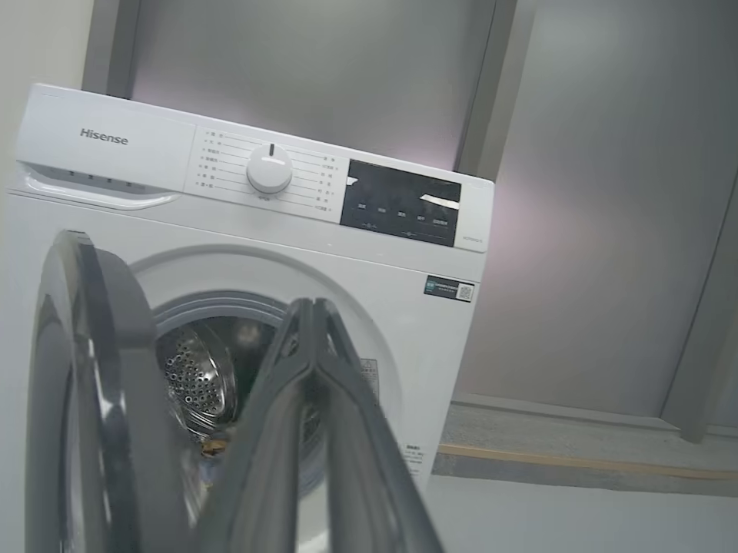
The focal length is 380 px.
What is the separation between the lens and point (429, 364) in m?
0.524

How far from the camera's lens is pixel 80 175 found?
15.00 inches

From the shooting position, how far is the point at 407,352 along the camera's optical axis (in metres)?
0.514

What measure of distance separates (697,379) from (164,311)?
2.206 meters

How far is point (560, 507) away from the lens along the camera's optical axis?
127.9cm

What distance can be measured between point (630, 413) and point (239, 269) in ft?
6.690

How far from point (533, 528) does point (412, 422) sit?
0.904 m

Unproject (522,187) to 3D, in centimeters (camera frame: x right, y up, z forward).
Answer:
(57.1, 33.8, 148.9)

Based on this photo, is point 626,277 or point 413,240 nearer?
point 413,240

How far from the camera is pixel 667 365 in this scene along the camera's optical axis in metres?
1.827

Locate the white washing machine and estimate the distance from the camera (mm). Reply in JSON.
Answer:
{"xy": [139, 147], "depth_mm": 392}

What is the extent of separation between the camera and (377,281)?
485 mm

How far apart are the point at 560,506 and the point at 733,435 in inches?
50.24

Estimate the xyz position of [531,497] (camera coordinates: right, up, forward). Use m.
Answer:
(0.522, -0.717, 1.295)

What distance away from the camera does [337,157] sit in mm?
457

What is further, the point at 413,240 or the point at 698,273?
the point at 698,273

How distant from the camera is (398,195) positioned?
1.577ft

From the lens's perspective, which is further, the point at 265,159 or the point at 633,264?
the point at 633,264
